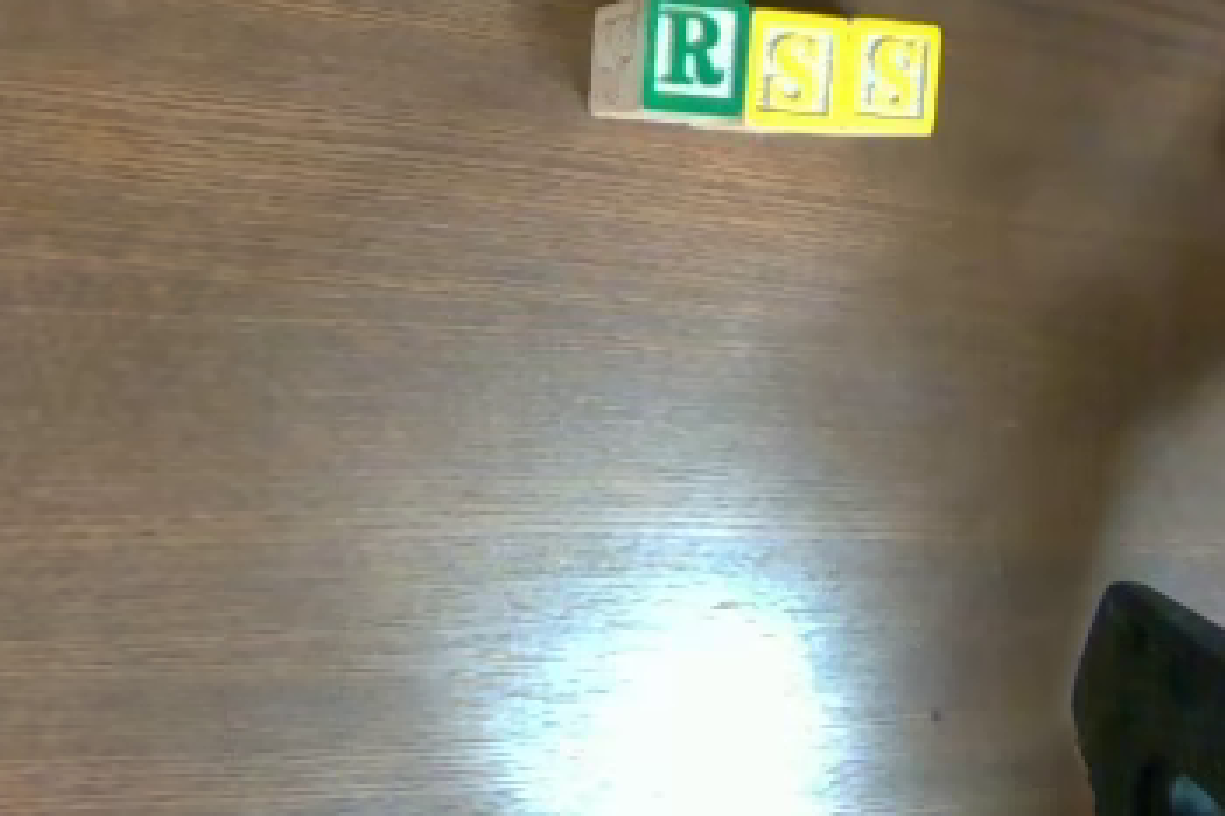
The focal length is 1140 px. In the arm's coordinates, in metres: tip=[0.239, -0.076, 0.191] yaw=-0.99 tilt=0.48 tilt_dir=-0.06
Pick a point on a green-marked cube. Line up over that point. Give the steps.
Green-marked cube: pixel (670, 33)
Spot straight below the gripper: (206, 350)
Error right in the image ~ 0.112 m
Error up in the image ~ 0.082 m
Image right, in the arm's axes = (cos(yaw), sin(yaw)) = (cos(-0.99), sin(-0.99)) = (0.549, -0.836)
Image up, in the arm's axes = (-sin(yaw), cos(yaw)) = (0.836, 0.549)
Move = error right * image right + error up * image up = 0.112 * (0.549, -0.836) + 0.082 * (0.836, 0.549) = (0.130, -0.049) m
New position = tip + move = (0.239, -0.076) + (0.130, -0.049) = (0.369, -0.125) m
Length of the move = sqrt(0.130**2 + (-0.049)**2) = 0.139 m
Lined up to begin with (within 0.02 m)? 0.139 >= 0.02, so no
